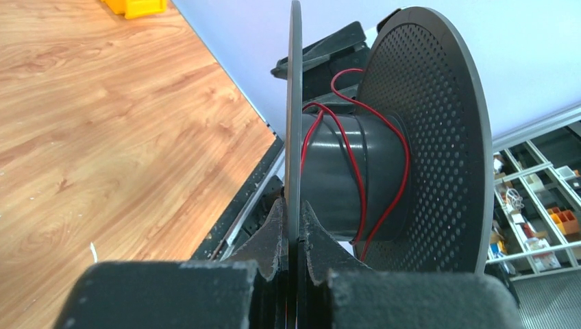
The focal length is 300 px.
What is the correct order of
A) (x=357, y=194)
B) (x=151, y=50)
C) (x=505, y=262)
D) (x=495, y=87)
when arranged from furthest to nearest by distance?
(x=505, y=262), (x=495, y=87), (x=151, y=50), (x=357, y=194)

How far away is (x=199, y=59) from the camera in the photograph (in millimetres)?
725

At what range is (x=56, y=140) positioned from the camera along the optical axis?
0.404 m

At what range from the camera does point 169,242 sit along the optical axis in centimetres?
47.4

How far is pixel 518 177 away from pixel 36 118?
485.0 centimetres

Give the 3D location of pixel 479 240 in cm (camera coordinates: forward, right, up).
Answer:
(9.9, 6.2, -2.5)

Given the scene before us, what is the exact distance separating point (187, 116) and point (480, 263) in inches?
23.98

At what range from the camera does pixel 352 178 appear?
0.153m

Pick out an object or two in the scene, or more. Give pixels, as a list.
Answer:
- thin dark red wire [354, 165]

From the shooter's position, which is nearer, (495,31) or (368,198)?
(368,198)

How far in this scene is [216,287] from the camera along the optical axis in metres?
0.033

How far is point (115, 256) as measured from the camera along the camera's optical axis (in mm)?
403

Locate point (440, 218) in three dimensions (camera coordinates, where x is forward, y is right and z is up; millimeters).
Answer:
(124, 61, -22)

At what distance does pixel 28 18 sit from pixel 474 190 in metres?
0.620

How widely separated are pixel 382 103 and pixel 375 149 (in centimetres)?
4.7

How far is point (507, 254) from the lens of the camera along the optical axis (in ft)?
12.023

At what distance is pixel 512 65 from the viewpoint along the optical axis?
2.216ft

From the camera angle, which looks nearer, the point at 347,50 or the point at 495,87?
the point at 347,50
